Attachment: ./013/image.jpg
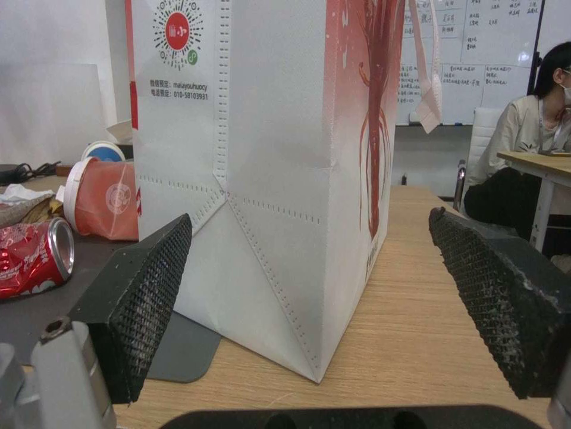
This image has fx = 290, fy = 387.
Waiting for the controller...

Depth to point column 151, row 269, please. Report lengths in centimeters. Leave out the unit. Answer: 9.0
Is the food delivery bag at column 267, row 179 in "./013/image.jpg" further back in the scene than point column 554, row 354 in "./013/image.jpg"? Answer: Yes
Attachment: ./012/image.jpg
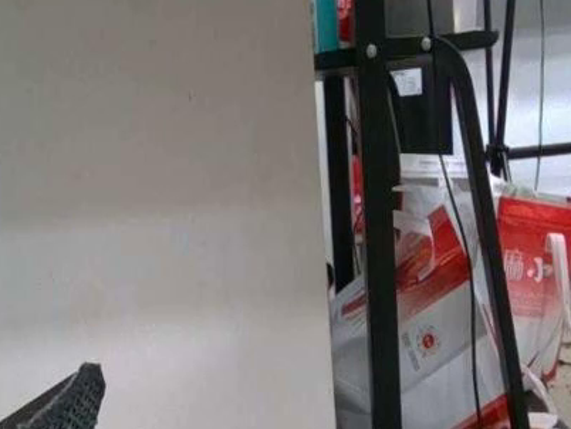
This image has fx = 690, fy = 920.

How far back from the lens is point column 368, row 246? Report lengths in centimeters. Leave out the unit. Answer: 94.7
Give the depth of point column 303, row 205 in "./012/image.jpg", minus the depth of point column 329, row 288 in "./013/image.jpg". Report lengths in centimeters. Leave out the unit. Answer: 62.1
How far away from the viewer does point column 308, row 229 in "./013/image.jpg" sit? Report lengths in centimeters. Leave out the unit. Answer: 18.8
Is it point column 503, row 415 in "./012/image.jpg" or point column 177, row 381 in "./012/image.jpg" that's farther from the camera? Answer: point column 503, row 415 in "./012/image.jpg"
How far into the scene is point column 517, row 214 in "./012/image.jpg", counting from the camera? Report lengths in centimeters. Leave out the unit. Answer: 117.4
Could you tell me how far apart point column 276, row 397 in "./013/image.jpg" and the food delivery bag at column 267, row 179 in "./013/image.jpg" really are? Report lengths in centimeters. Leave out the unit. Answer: 10.8
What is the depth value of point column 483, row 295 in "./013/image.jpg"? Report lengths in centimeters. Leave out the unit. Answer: 9.3
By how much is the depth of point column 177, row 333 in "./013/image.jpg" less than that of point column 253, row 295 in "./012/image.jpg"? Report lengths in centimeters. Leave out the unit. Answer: 58.1
